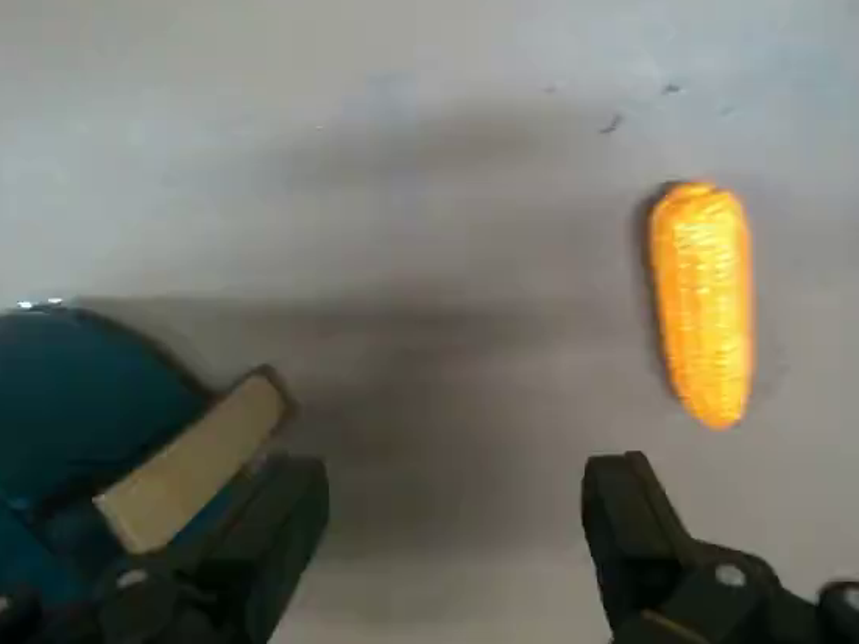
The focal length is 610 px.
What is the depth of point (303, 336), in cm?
36.4
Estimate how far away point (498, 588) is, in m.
0.403
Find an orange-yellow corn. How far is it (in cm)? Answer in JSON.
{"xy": [700, 242], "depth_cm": 28.3}
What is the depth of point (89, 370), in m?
0.322
